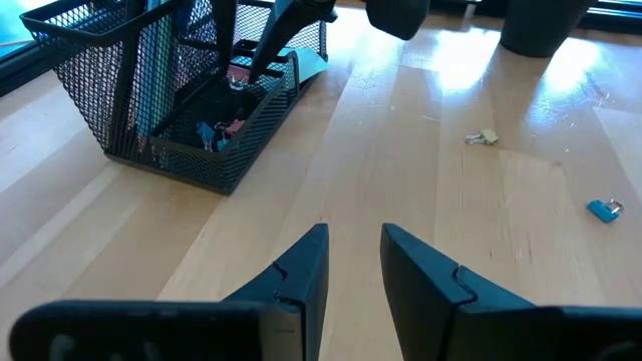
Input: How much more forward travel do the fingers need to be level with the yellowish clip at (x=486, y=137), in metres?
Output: About 0.168 metres along the axis.
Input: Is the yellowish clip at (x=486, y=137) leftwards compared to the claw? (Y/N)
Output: N.
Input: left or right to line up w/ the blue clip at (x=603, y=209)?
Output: Confirmed: right.
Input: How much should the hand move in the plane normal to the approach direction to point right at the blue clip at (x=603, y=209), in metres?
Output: Shift 0.176 metres right and 0.034 metres down.
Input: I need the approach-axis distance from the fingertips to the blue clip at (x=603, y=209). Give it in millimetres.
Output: 100 millimetres ahead.
